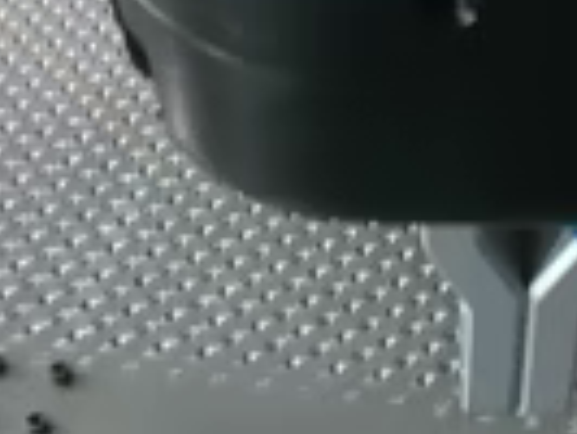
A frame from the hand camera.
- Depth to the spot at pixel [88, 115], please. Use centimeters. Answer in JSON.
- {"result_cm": 72.8}
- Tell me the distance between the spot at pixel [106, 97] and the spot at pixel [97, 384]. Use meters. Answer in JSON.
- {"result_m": 0.210}
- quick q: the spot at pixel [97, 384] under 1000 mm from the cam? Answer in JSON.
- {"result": true}
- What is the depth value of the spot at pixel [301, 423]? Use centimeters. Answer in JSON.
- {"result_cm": 56.1}
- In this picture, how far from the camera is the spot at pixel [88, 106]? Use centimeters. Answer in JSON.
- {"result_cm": 73.5}
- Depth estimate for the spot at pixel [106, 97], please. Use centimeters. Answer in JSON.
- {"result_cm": 73.9}
